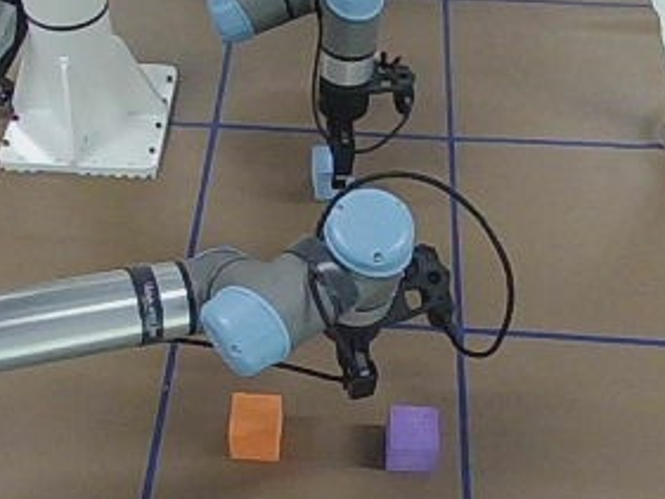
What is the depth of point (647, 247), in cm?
132.3
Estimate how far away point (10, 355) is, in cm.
77.3
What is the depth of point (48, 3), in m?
1.23
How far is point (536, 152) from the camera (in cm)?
144.6
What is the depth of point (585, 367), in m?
1.20
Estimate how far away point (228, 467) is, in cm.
111.2
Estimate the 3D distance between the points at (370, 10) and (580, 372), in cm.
55.7
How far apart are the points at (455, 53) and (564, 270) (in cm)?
52.3
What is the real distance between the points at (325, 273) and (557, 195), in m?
0.79
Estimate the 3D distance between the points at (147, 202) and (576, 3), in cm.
93.7
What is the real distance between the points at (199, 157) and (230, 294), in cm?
76.4
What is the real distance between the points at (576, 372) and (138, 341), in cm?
64.9
